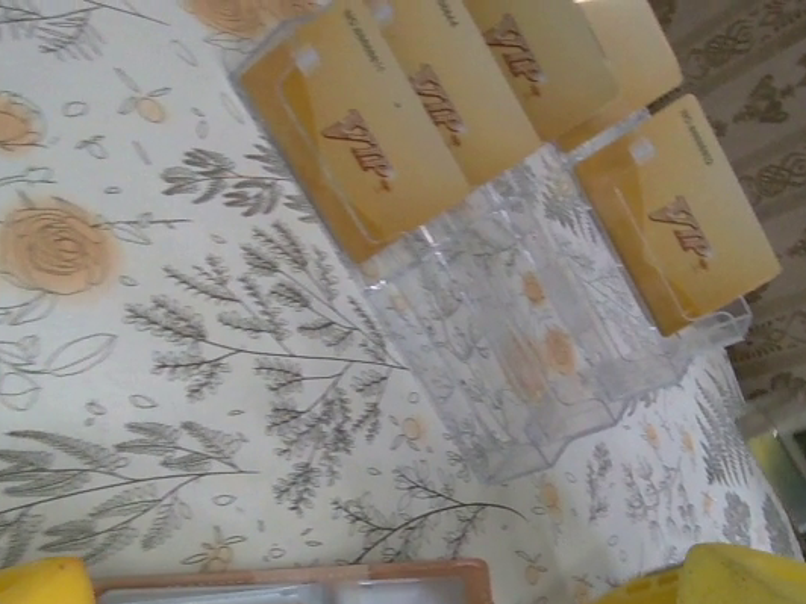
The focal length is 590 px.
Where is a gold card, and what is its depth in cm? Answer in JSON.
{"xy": [665, 193], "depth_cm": 24.4}
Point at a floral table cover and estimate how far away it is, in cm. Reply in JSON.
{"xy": [144, 377], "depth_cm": 16.9}
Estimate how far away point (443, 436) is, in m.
0.247
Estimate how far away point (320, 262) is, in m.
0.230
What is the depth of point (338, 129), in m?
0.224
